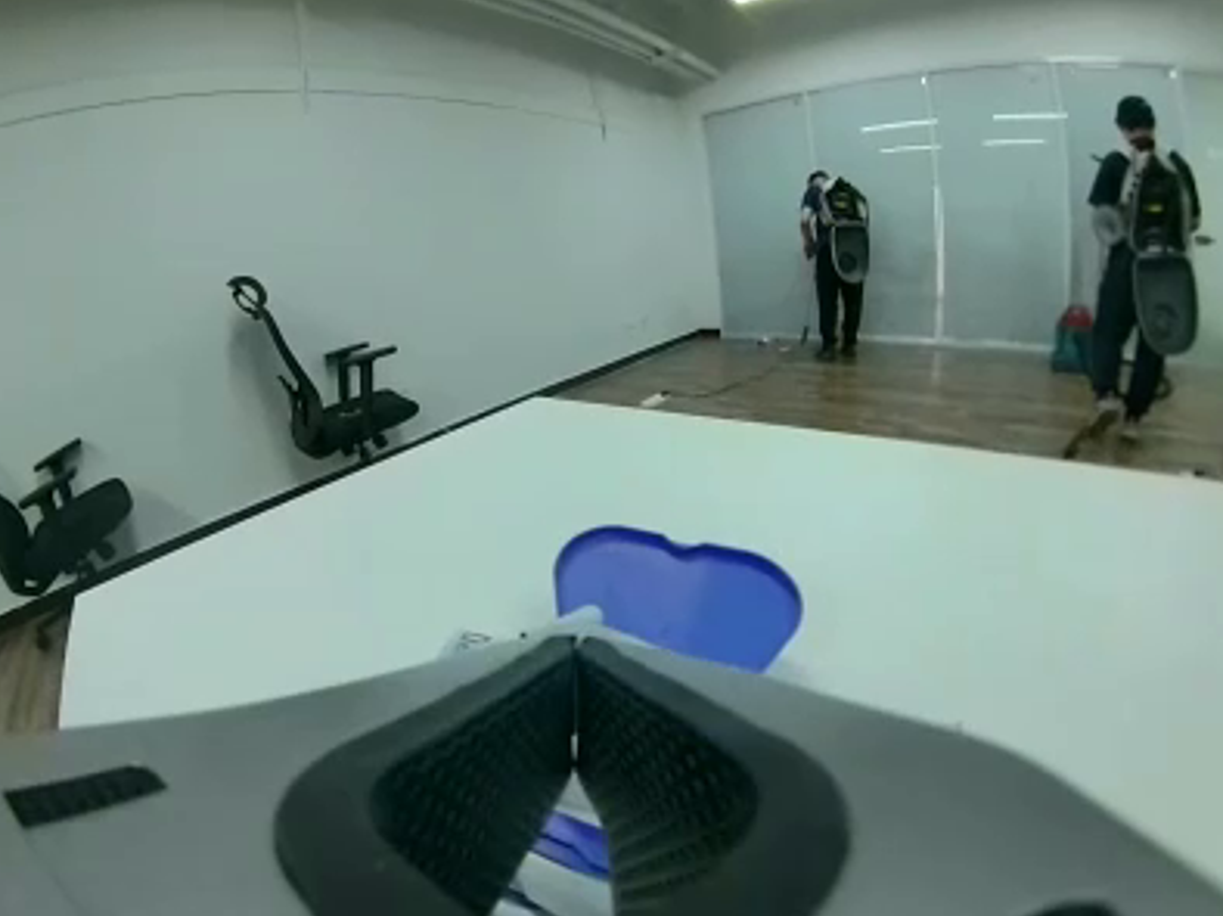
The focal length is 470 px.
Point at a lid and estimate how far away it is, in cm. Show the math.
Location: (681, 588)
Edges: (553, 565), (798, 622)
Span in pixels = √((798 - 553)² + (622 - 565)²) = 252 px
Actual span ≈ 10.7 cm
Depth = focal length · actual span / span in pixels = 470 · 10.7 / 252 = 20.0 cm
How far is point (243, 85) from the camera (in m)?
1.724
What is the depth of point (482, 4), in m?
2.221
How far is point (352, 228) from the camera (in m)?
2.239
